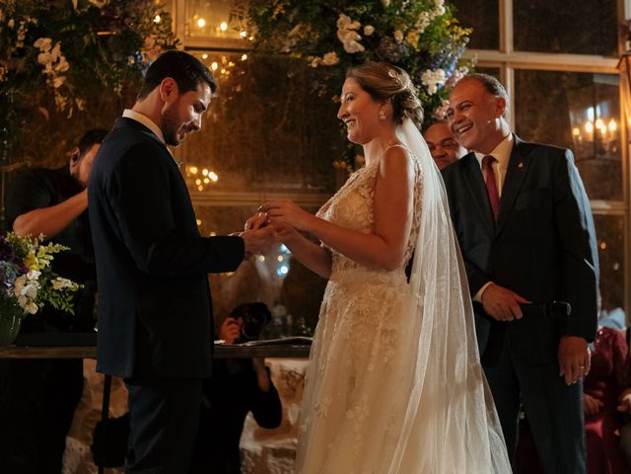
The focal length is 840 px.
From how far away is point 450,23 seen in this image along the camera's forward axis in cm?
430

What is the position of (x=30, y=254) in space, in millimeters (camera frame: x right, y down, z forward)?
(-1128, 68, 3318)

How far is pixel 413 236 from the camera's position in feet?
9.86

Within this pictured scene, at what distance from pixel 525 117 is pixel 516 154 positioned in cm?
173

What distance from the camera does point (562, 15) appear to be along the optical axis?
4.96 meters

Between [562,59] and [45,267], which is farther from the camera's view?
[562,59]

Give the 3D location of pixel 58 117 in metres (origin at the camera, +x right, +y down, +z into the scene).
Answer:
(-1.33, -0.62, 4.35)

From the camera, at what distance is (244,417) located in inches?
154

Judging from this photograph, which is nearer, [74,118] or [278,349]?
[278,349]

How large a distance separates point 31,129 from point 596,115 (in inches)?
125

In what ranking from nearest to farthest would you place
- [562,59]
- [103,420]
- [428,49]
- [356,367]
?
[356,367] → [103,420] → [428,49] → [562,59]

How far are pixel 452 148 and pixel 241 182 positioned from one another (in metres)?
1.16

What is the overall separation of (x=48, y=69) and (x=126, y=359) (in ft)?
6.70

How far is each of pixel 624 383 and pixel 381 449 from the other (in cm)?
199

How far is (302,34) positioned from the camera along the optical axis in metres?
4.23

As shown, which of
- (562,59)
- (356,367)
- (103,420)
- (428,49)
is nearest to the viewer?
(356,367)

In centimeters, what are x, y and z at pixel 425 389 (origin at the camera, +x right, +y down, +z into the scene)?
(38, 52, 287)

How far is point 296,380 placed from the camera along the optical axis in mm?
4348

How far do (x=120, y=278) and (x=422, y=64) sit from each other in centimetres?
225

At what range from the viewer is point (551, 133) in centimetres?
490

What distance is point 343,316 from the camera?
296cm

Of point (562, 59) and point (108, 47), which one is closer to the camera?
point (108, 47)

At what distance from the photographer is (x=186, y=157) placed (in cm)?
455
